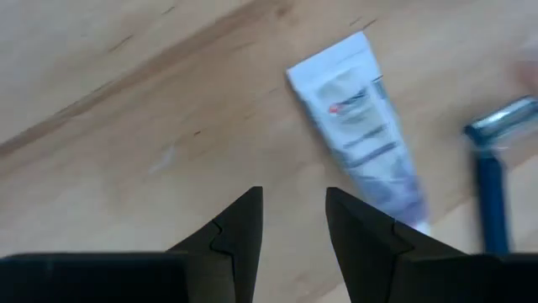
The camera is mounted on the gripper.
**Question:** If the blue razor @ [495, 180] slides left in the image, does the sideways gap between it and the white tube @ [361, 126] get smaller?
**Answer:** yes

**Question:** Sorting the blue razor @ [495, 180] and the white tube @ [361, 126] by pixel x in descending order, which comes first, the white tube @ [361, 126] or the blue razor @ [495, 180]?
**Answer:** the blue razor

